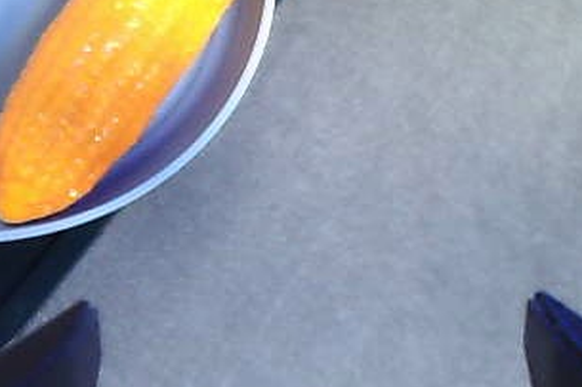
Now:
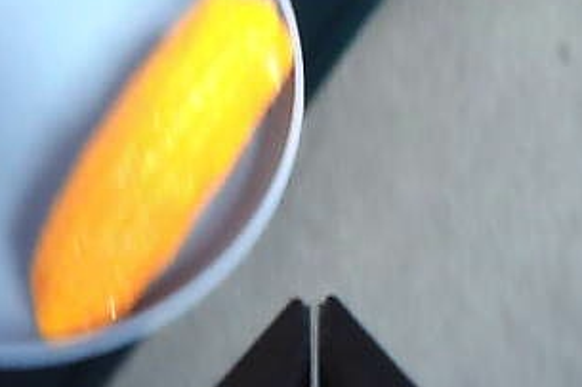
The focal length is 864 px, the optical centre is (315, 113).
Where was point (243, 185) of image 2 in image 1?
[212, 73]
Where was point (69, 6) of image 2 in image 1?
out of view
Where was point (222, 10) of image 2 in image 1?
out of view
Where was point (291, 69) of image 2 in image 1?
out of view
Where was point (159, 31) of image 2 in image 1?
out of view
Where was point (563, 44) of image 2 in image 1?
out of view
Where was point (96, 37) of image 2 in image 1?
out of view
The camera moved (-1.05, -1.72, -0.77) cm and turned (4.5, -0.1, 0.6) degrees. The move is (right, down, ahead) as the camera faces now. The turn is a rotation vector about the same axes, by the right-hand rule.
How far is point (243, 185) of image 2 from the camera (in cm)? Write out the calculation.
In image 1: (212, 73)
Lens distortion: small
Corrected for the turn = (212, 73) rotated by (-4.5, 0.1, -0.6) degrees = (214, 142)
Parallax in y = 142 − 185 = -43 px
Pixels from centre = 142 − 113 = 29 px
Depth = (focal length × move down − pixels from centre × move ahead) ÷ parallax = (864 × (-1.72) − 29 × (-0.77)) ÷ (-43) = (-1486.08 − (-22.33)) ÷ (-43) = -1463.75 ÷ (-43) = 34.0 cm
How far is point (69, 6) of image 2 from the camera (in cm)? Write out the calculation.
In image 1: out of view, so can't triangulate
Estimated depth ≈ 35.6 cm
